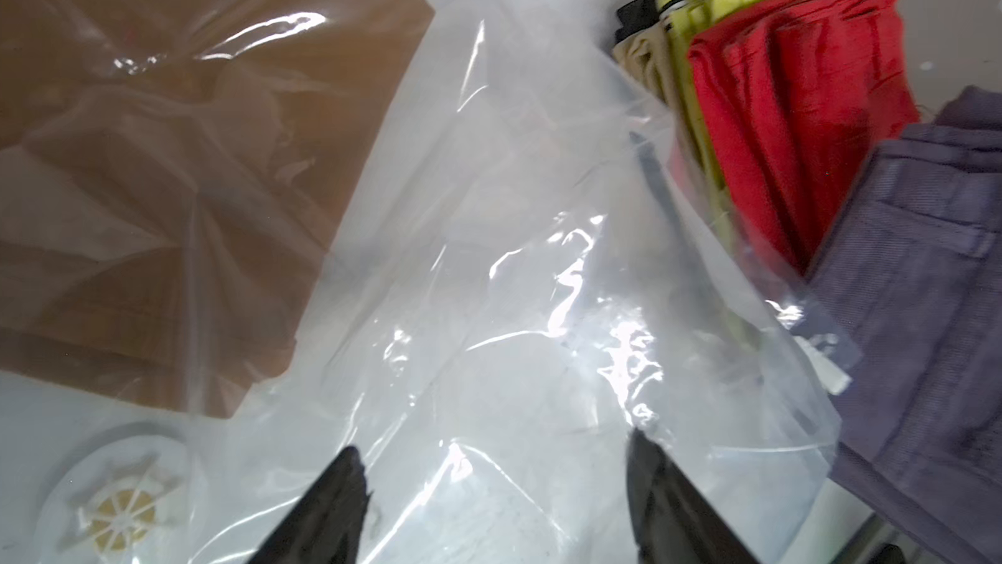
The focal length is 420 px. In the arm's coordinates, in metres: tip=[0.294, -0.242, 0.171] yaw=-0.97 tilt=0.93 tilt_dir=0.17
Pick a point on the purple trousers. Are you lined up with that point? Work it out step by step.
Purple trousers: pixel (954, 272)
Where the gripper would land, going straight down: (353, 417)
Error right in the picture ~ 0.276 m
Error up in the picture ~ 0.069 m
Picture right, in the arm's axes = (cos(yaw), sin(yaw)) = (cos(-0.97), sin(-0.97)) = (0.565, -0.825)
Picture up, in the arm's axes = (-sin(yaw), cos(yaw)) = (0.825, 0.565)
Move = error right * picture right + error up * picture up = 0.276 * (0.565, -0.825) + 0.069 * (0.825, 0.565) = (0.213, -0.189) m
Target = tip + move = (0.294, -0.242) + (0.213, -0.189) = (0.507, -0.431) m
Length of the move = sqrt(0.213**2 + (-0.189)**2) = 0.285 m
Lined up (within 0.02 m)? 0.285 >= 0.02, so no
